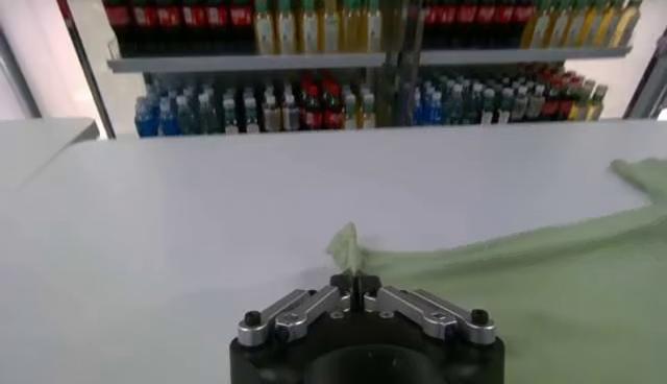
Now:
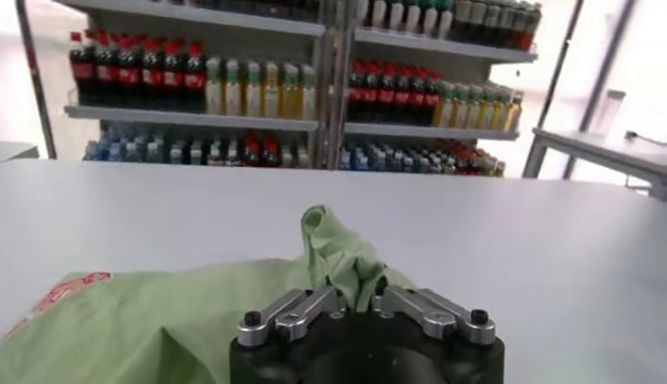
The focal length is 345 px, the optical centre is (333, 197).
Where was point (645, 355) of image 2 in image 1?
out of view
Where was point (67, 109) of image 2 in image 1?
[110, 63]
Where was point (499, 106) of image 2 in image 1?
[609, 14]
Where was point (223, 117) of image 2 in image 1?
[276, 57]
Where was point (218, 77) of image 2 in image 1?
[268, 9]
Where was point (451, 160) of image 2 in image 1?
[540, 88]
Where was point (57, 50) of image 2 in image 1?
out of view
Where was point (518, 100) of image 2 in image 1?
[635, 3]
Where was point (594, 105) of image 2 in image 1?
out of view
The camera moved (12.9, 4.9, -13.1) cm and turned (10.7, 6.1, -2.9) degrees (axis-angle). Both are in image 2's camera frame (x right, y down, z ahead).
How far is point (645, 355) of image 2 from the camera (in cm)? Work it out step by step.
Same point in image 1: out of view, so can't triangulate
Depth by eye ≈ 29.5 cm
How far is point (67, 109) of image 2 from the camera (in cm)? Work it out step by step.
Same point in image 1: (110, 63)
Lens distortion: small
With the camera's turn undone = (110, 63) rotated by (-10.7, -6.1, 2.9) degrees = (75, 114)
Disparity in x = 75 - 67 = 8 px, too small to triangulate
Depth by eye ≈ 118.3 cm
